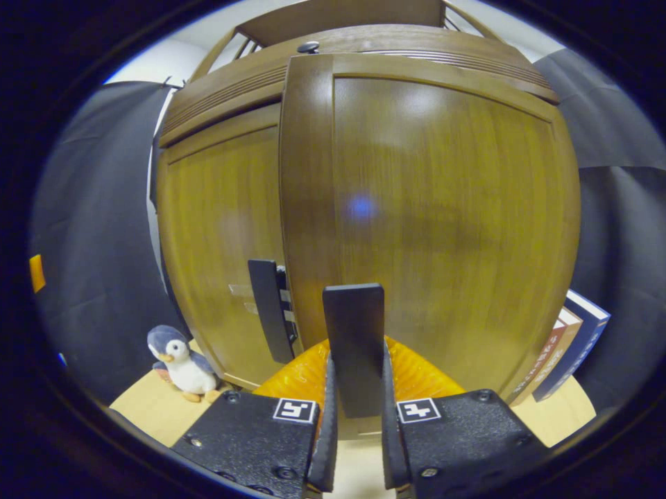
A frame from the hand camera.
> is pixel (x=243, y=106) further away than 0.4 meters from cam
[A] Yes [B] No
[B] No
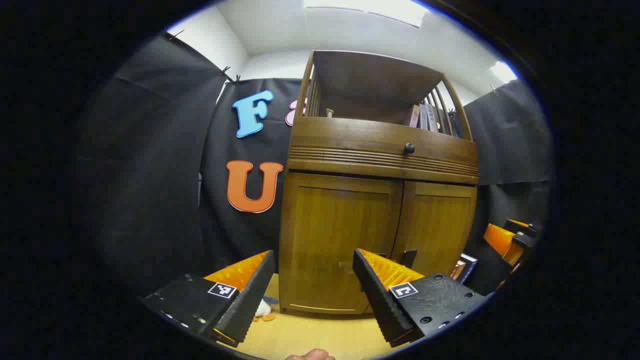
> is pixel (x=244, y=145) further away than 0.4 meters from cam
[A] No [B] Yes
[B] Yes
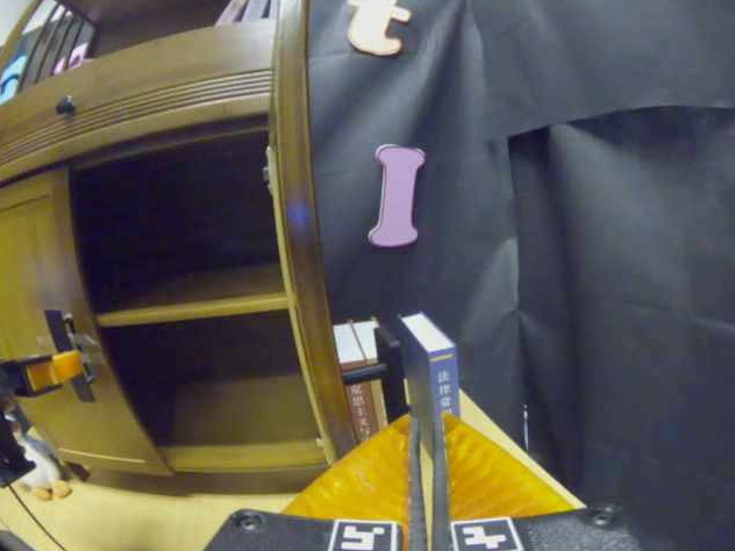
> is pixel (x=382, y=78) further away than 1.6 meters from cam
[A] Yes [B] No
[B] No
